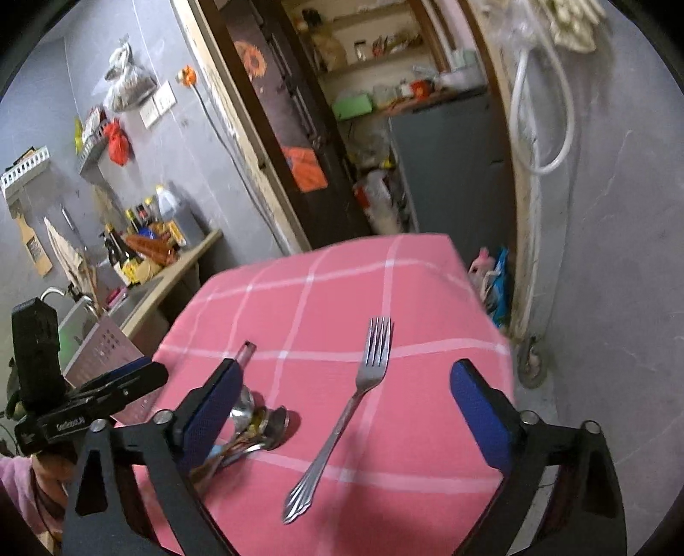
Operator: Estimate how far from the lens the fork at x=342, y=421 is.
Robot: 17.6 cm
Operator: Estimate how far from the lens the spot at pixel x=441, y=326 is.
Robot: 20.7 cm
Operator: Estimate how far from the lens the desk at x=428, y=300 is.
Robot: 23.1 cm
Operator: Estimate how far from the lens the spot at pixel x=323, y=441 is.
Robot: 16.9 cm
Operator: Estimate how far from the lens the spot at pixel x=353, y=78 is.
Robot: 142.5 cm
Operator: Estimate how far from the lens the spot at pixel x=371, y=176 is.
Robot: 154.1 cm
